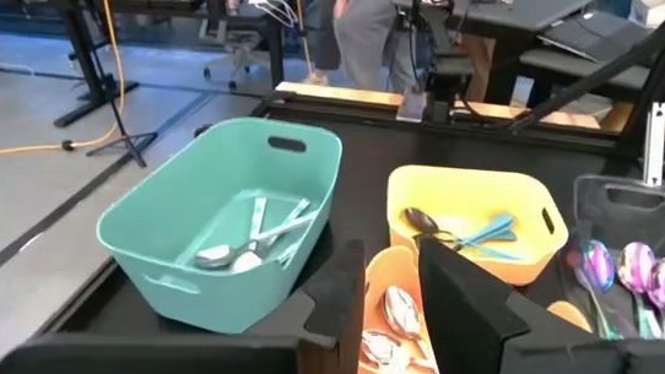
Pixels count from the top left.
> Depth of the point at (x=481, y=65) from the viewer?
109.5 centimetres
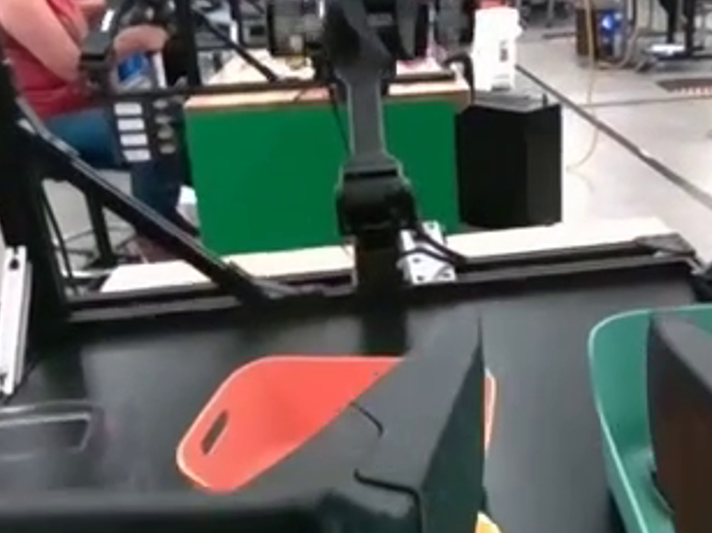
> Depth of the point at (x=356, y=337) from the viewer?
81.0 centimetres
